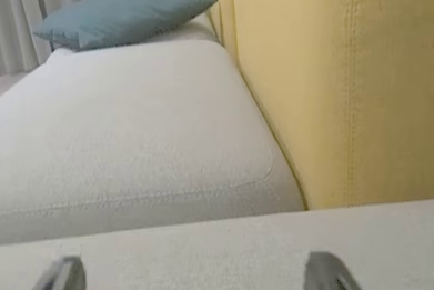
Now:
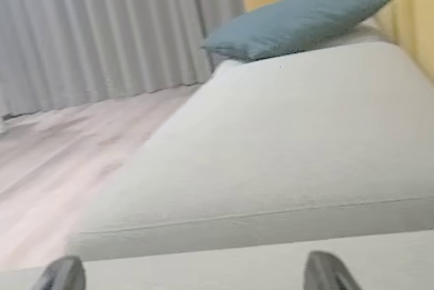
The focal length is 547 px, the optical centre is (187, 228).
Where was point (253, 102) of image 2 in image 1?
[71, 93]
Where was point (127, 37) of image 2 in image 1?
out of view
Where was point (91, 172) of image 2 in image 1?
out of view
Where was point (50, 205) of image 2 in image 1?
out of view
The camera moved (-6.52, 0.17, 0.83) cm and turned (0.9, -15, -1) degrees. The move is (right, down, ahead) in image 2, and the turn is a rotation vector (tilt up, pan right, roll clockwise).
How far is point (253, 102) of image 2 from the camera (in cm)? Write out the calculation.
Same point in image 1: (71, 93)
Lens distortion: small
Without the rotation = (71, 93) rotated by (-0.9, 15, 1) degrees = (218, 104)
Shift in x = 218 − 253 = -35 px
Pixels from centre = 218 − 187 = 31 px
Depth = (focal length × move right − pixels from centre × move ahead) ÷ shift = (547 × (-6.52) − 31 × 0.83) ÷ (-35) = (-3566.44 − 25.73) ÷ (-35) = -3592.17 ÷ (-35) = 102.6 cm
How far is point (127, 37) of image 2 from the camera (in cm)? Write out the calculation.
Same point in image 1: out of view, so can't triangulate
Depth ≈ 384.2 cm
